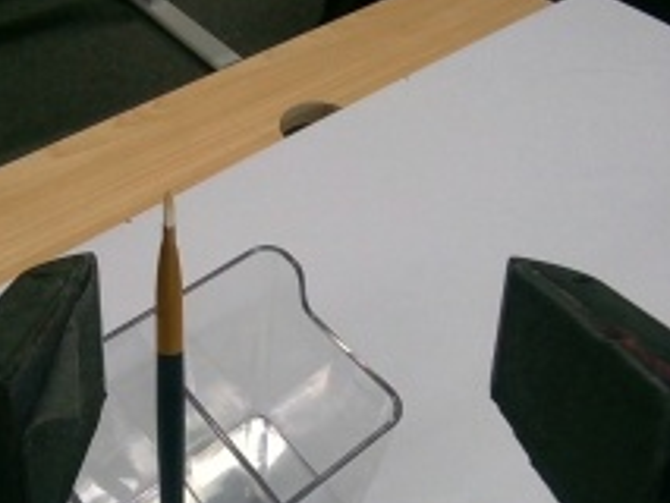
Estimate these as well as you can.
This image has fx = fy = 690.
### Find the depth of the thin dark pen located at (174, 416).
18 cm

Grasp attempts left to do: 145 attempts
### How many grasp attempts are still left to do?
There are 145 attempts left to do.

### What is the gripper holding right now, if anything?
The gripper isn't holding anything, as its two dark jaws are open and apart.

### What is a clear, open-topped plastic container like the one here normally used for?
Holding or sorting small items

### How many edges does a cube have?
A cube has 12 edges.

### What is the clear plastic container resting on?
The clear plastic container is resting on a white surface that covers part of the wooden table.

